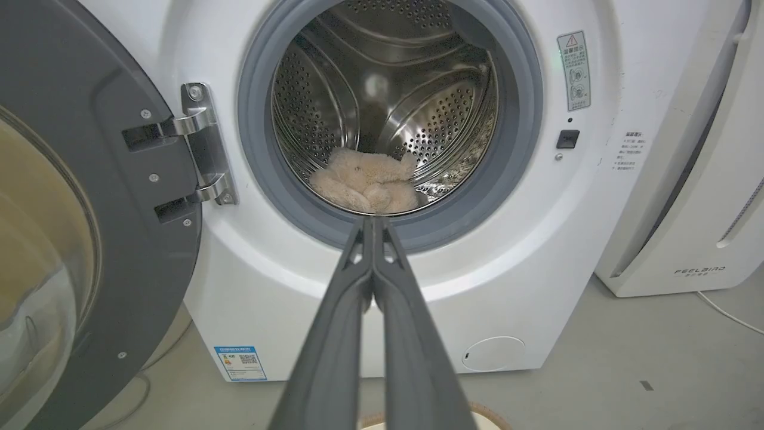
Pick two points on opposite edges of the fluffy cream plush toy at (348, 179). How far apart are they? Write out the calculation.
Actual span ≈ 19.1 cm
Opposite edges: (311, 176), (412, 185)
Span in pixels = √((412 - 311)² + (185 - 176)²) = 101 px
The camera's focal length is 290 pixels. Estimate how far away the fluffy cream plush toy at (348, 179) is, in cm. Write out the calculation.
Depth = focal length · actual span / span in pixels = 290 · 19.1 / 101 = 54.8 cm
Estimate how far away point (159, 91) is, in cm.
28.4
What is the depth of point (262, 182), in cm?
35.9
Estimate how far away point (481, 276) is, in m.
0.437
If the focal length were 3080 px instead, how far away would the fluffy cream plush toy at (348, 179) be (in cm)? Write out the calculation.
Depth = focal length · actual span / span in pixels = 3080 · 19.1 / 101 = 582.5 cm
